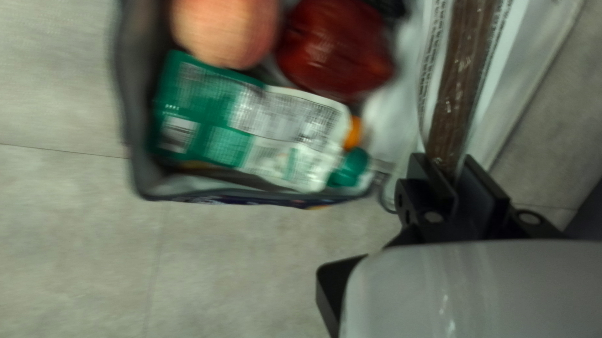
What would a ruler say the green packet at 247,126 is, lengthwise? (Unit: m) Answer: 0.136 m
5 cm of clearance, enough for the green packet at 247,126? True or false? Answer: False
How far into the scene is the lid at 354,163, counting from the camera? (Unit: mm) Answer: 250 mm
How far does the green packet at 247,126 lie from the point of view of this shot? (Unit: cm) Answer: 23.1 cm
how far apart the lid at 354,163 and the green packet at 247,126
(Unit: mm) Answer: 83 mm
